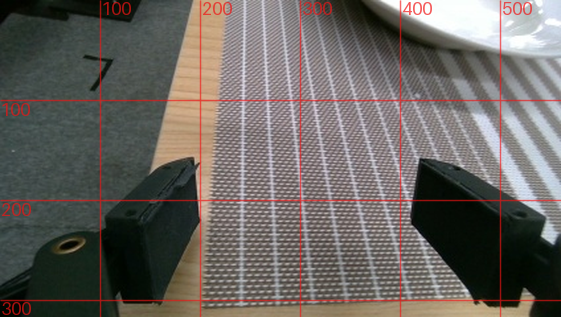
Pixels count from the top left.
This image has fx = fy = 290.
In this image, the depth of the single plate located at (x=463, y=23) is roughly 24 cm.
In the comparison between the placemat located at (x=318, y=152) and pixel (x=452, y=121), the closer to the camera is the placemat located at (x=318, y=152).
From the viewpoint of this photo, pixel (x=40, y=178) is 74 cm away.
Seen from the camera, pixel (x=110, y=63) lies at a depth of 101 cm.
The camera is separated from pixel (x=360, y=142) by 15 cm.
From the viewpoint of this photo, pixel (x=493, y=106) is 18 cm away.
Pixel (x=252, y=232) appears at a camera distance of 11 cm.
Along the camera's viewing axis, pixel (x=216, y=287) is 10 cm out.
